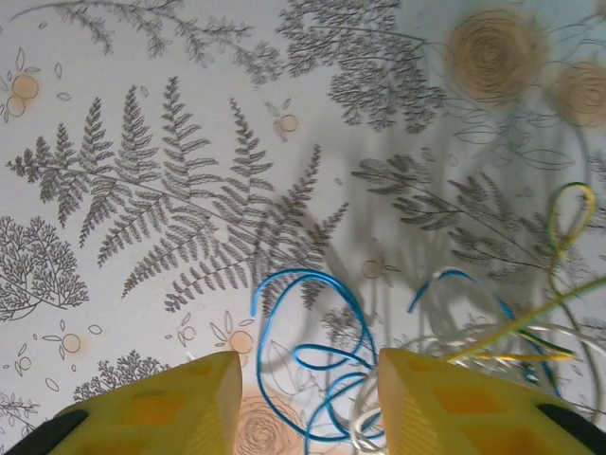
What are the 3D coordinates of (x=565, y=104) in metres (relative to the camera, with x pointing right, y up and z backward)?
(0.109, 0.051, -0.153)

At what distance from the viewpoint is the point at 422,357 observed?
8.4 centimetres

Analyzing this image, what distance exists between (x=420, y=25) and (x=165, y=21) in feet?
0.371

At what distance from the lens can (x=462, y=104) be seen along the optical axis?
0.156 metres

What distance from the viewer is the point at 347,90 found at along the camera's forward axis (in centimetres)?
16.0

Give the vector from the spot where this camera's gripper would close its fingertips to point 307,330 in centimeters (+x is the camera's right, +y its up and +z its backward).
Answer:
(-0.1, -1.0, -7.0)

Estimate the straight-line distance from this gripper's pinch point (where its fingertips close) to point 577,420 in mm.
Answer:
55

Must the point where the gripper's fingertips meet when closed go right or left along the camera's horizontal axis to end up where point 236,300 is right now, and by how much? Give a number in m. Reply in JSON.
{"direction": "left", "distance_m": 0.032}

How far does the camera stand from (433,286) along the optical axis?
15.9cm

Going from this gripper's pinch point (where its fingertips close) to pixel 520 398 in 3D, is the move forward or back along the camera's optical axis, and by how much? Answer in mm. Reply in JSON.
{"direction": "back", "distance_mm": 28}

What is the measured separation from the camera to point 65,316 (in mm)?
172

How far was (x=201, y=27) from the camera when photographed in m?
0.164

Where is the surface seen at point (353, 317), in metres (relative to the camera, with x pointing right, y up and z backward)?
(0.021, -0.039, -0.162)

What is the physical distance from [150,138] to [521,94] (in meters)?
0.163

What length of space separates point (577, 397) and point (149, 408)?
0.172 meters

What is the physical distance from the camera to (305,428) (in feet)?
0.539

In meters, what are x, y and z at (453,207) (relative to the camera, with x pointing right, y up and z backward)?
(0.063, 0.009, -0.158)

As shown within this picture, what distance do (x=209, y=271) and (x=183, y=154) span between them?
54 millimetres

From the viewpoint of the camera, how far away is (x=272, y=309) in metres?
0.164

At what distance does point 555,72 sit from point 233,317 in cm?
17.3

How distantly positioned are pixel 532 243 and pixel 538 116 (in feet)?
0.176

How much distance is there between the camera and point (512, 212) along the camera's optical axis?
0.156 m
